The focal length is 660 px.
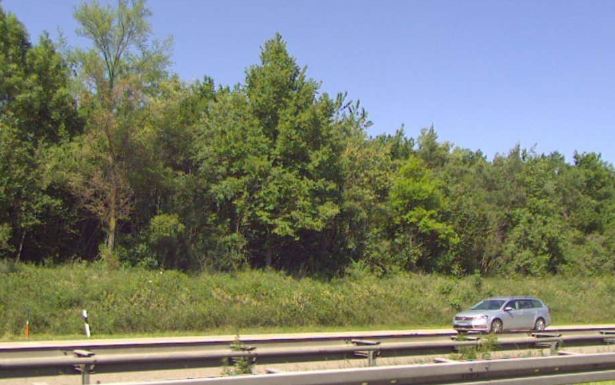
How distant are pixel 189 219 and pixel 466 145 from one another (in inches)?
1714

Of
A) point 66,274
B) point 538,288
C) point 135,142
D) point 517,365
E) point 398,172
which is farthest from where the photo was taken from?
point 538,288

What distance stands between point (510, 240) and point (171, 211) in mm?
31668

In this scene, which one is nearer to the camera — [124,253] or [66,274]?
[66,274]

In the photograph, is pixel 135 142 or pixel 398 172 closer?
pixel 135 142

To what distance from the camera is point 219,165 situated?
126 ft

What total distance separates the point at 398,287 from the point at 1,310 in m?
22.8

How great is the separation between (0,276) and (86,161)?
8631 millimetres

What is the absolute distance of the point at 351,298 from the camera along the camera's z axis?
35.5 m

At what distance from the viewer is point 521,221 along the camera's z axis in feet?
175

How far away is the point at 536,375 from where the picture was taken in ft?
22.7

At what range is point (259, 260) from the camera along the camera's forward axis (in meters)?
40.0

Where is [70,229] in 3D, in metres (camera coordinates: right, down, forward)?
(-12.85, 1.84, 34.59)

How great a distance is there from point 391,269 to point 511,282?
27.6ft

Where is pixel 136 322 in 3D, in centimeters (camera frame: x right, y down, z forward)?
(-724, 526, 2707)

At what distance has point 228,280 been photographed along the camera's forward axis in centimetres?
3226

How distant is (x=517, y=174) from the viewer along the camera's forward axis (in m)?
56.4

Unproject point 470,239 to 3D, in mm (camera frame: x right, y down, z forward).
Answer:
(11651, 3445, 50414)

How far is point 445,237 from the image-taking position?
47862 millimetres

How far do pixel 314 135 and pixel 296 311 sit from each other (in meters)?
12.4

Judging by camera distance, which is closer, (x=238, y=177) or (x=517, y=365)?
(x=517, y=365)

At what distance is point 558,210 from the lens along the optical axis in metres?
62.2

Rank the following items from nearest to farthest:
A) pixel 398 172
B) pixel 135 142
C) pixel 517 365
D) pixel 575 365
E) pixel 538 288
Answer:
1. pixel 517 365
2. pixel 575 365
3. pixel 135 142
4. pixel 398 172
5. pixel 538 288
